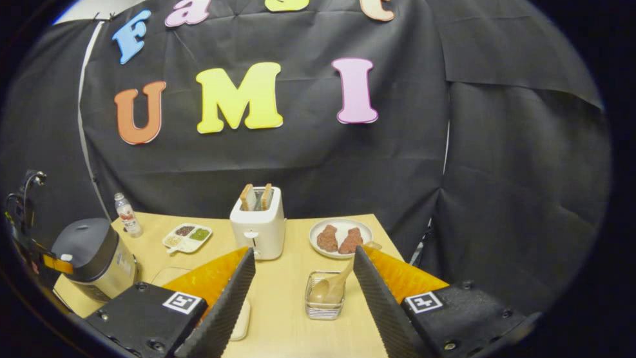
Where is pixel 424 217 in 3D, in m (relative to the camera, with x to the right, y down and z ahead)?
(0.591, 0.247, 1.027)

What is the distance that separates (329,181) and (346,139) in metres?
0.222

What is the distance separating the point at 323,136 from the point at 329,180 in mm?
217

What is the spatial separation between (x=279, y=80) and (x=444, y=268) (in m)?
1.326

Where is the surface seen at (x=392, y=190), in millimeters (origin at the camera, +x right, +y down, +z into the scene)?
(361, 66, 958)

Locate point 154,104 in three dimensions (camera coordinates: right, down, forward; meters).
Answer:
(-0.706, -0.361, 0.640)

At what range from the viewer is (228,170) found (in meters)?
0.825

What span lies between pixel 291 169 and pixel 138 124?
76.4 cm

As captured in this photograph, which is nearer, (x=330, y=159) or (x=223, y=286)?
(x=223, y=286)

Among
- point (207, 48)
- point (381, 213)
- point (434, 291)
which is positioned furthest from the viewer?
point (381, 213)

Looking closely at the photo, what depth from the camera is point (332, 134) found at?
0.848 metres

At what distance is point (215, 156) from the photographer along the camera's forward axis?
0.798 metres

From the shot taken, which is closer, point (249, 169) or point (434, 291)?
point (434, 291)

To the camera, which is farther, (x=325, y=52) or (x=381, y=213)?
(x=381, y=213)

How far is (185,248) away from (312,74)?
2.910 feet

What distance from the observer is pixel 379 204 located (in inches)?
38.30

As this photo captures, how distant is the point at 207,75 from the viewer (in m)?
0.675

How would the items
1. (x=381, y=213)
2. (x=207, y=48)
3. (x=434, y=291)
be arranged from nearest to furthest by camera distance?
(x=434, y=291) → (x=207, y=48) → (x=381, y=213)

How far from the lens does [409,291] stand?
85 millimetres

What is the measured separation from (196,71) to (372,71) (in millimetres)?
763

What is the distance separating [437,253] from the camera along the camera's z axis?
96.3 cm

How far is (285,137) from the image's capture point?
830 millimetres

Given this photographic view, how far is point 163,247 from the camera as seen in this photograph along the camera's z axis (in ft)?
1.765
